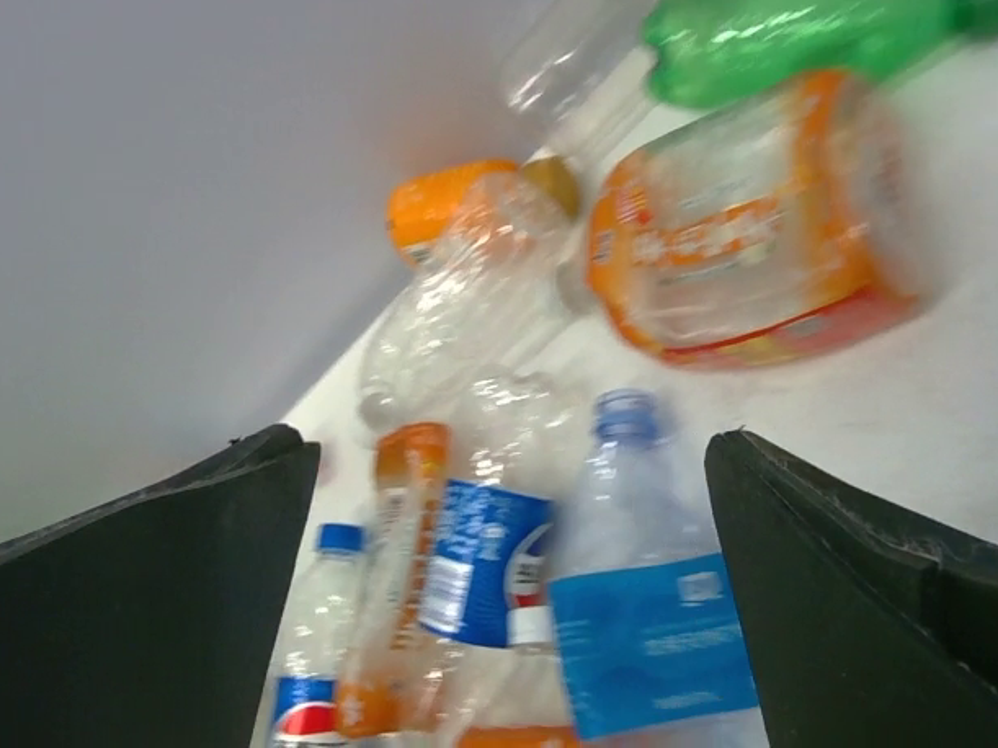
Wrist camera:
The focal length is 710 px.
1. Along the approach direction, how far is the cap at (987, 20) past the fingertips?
8.8 in
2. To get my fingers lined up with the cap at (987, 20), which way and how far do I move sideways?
Right: 8.1 in
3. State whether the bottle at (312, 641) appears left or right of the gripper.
Left
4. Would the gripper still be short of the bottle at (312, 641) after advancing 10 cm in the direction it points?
No
